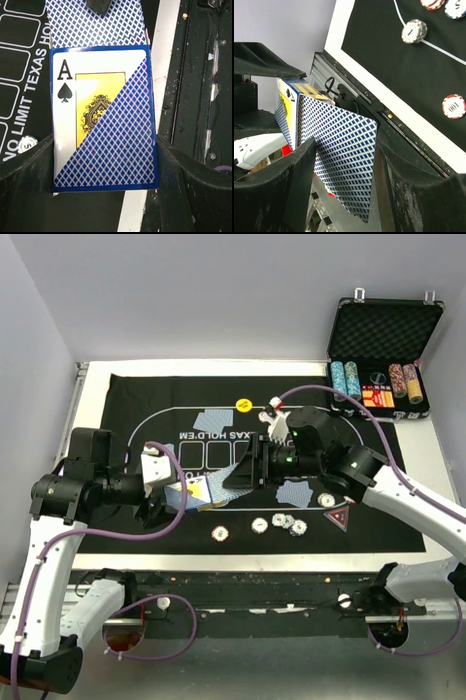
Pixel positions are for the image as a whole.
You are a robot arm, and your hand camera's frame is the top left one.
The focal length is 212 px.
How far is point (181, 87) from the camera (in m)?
0.43
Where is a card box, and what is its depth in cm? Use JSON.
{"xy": [103, 138], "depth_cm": 12.5}
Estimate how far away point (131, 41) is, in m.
0.14
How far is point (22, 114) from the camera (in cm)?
41.4
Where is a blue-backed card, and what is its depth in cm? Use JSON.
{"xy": [87, 30], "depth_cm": 14.1}
